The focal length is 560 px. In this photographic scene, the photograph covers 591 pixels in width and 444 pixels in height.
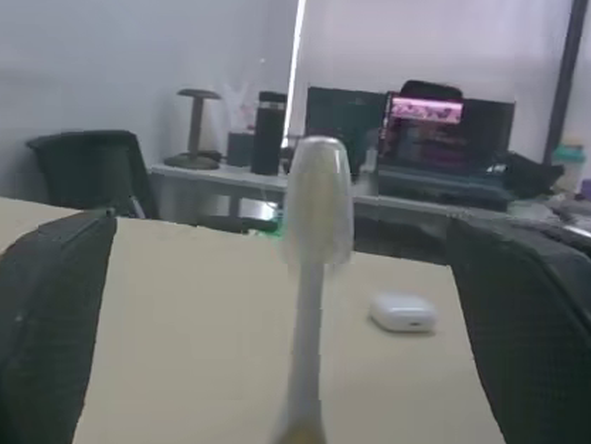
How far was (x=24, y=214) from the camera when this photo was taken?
0.764 m

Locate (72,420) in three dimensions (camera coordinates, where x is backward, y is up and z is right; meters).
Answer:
(-0.077, -0.028, -0.031)

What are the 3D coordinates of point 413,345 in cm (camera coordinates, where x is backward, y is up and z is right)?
(-48.0, -10.2, 9.7)

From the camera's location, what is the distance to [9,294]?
65mm

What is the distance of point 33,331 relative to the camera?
6.3 cm

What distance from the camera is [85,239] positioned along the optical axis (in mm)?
82

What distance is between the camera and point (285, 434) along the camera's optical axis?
14.0 cm

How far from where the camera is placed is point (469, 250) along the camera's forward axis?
0.316ft

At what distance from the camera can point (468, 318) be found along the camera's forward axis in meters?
0.098

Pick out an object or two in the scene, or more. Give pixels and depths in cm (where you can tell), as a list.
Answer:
- toothbrush (318, 209)
- small white earbud case (401, 311): 52.3 cm

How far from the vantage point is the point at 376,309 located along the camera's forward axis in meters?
0.536
